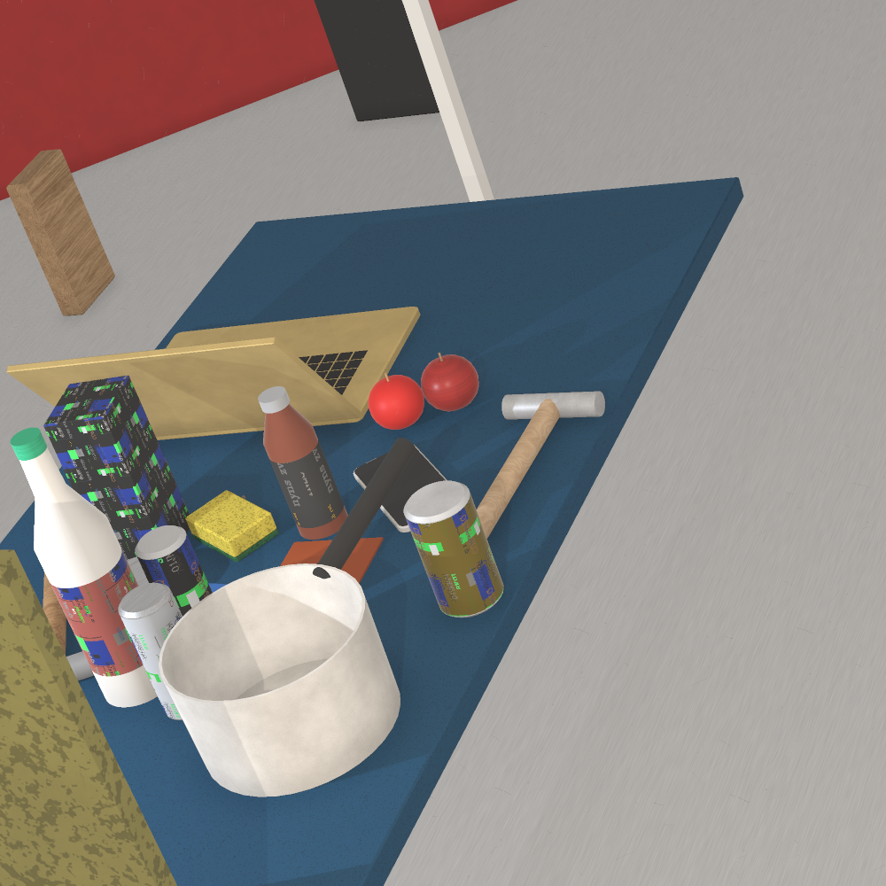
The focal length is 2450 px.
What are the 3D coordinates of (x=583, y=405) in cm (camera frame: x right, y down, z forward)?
(14.8, -4.0, 259.1)

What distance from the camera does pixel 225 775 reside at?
2239 millimetres

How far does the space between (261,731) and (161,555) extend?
27.1cm

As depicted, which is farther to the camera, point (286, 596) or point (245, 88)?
point (245, 88)

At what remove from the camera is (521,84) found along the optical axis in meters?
5.604

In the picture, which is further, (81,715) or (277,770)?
(277,770)

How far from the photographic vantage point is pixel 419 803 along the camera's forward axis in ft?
7.170

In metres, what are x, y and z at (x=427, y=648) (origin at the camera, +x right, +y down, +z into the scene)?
(-0.015, 0.196, 2.346)

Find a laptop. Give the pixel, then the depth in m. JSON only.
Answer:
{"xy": [244, 370], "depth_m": 2.643}

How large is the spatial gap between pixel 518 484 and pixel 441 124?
10.261ft

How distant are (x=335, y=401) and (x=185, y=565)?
14.72 inches

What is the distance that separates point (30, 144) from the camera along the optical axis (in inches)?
233.35

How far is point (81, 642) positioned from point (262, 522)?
0.905ft

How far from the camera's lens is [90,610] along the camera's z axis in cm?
235.3

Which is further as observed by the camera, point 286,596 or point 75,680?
point 286,596

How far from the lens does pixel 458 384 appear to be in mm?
2667

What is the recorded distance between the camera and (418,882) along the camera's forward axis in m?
3.418

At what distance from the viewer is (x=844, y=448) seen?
13.081 feet
